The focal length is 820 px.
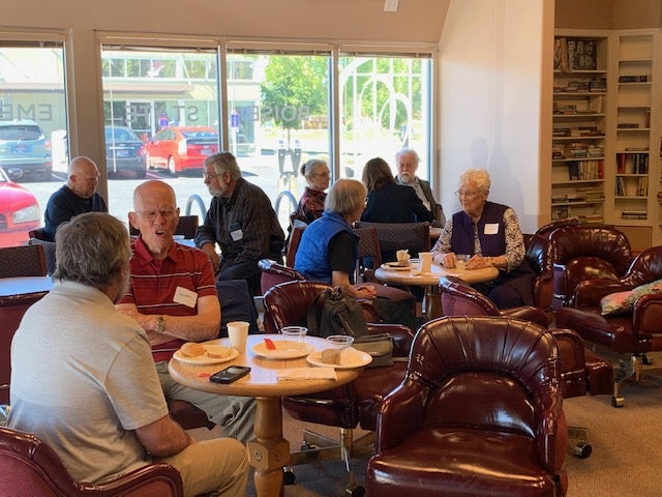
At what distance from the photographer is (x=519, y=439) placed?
3.14m

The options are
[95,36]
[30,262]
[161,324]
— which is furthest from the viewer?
[95,36]

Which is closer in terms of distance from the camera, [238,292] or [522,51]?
[238,292]

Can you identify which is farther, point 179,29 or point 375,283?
point 179,29

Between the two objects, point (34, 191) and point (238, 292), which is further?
point (34, 191)

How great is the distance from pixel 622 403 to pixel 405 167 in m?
3.55

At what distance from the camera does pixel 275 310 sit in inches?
154

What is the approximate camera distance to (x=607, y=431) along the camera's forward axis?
15.2ft

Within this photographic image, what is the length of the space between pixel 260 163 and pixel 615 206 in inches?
172

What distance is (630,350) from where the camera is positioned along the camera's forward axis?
5035 millimetres

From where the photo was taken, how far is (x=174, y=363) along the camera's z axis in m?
3.17

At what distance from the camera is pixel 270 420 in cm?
329

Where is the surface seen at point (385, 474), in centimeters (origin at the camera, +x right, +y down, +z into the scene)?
(19, 80, 291)

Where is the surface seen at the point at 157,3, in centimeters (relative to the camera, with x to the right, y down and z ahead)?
(-155, -219, 740)

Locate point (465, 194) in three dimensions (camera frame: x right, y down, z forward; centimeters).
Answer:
(89, -36, 547)

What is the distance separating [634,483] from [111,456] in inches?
104

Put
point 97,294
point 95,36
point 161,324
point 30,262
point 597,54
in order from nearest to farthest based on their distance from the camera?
point 97,294
point 161,324
point 30,262
point 95,36
point 597,54

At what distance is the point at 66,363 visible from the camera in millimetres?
2373

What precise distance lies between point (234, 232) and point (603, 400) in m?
2.61

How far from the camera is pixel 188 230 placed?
7.02 metres

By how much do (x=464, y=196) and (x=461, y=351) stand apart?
2.32 metres

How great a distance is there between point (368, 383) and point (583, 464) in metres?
1.27

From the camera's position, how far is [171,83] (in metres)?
7.86
